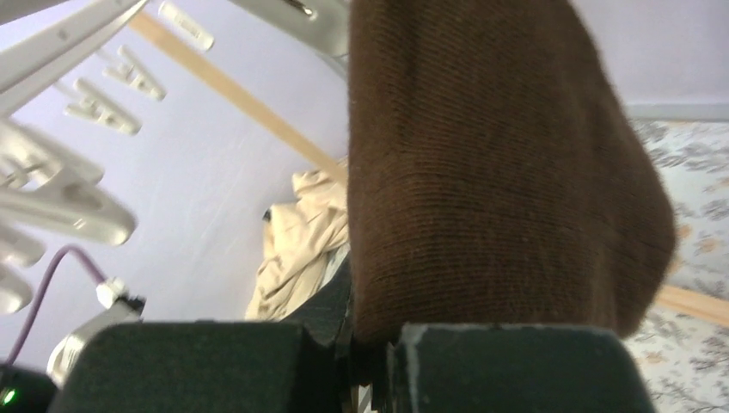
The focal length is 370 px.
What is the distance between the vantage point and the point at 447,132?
88 millimetres

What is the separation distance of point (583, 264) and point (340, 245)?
0.706 meters

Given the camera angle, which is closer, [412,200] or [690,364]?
[412,200]

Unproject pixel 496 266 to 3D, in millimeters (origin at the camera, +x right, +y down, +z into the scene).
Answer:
(30, 13, 86)

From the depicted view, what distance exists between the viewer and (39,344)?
68.4 cm

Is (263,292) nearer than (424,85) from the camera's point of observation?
No

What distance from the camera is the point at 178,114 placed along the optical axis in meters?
0.722

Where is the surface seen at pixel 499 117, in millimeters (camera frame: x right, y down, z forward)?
(33, -23, 93)

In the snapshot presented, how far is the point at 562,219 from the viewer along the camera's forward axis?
97mm

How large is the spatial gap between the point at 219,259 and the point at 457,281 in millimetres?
832

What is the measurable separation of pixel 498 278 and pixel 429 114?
0.042 meters

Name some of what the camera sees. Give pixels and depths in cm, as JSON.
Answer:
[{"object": "brown knit", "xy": [490, 172], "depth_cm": 9.0}]

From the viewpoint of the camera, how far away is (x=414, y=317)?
0.078 metres

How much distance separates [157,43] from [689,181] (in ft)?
2.074

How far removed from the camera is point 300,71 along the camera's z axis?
0.832 m

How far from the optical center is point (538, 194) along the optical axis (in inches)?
3.74

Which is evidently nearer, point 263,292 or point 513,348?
point 513,348

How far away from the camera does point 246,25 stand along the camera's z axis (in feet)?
2.460
